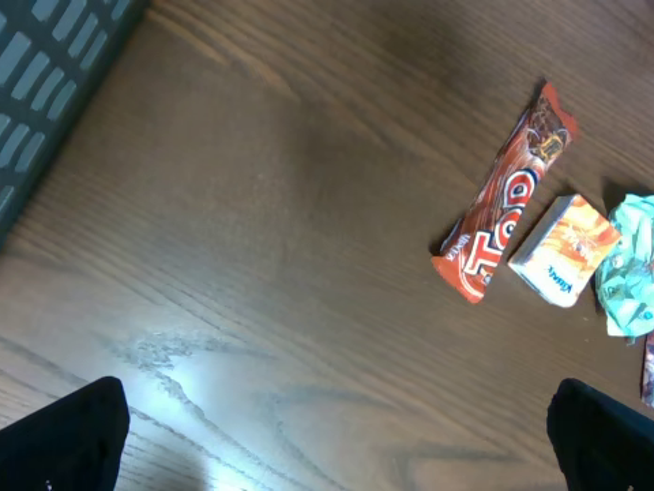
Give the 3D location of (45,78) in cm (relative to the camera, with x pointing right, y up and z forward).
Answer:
(-14.9, 8.8, 23.6)

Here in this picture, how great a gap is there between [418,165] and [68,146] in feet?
0.85

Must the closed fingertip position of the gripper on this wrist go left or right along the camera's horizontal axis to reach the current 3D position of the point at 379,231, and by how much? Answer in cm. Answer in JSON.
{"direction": "right", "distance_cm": 4.0}

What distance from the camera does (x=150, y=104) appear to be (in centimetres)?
32.4

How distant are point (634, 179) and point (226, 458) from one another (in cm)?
40.4

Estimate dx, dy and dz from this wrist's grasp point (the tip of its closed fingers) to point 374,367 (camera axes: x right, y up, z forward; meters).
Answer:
(0.035, -0.061, 0.247)

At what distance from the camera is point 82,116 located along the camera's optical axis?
1.043 ft

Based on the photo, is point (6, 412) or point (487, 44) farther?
point (487, 44)

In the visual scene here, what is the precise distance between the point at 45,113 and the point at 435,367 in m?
0.32

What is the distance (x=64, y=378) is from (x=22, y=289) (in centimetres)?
6.9

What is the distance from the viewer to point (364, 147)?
1.125ft

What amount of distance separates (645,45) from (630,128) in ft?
0.24

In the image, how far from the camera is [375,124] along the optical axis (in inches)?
13.55

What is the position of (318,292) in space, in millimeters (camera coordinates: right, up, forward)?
(-6, -36, 338)

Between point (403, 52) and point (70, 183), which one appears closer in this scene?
point (70, 183)

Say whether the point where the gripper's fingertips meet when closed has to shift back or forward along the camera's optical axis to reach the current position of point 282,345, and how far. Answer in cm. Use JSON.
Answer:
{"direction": "forward", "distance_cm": 23.9}

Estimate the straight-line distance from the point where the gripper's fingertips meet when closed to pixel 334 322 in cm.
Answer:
24.5

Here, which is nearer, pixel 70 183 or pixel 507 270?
pixel 70 183

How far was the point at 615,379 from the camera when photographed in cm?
36.7

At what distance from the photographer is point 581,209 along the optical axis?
334 millimetres

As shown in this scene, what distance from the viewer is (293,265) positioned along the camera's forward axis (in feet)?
1.10

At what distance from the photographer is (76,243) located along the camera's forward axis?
0.32 meters

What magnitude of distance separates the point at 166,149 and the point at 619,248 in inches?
14.00

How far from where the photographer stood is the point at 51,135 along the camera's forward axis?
0.28 meters

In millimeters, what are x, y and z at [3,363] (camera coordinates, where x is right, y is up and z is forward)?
(-225, -82, 310)
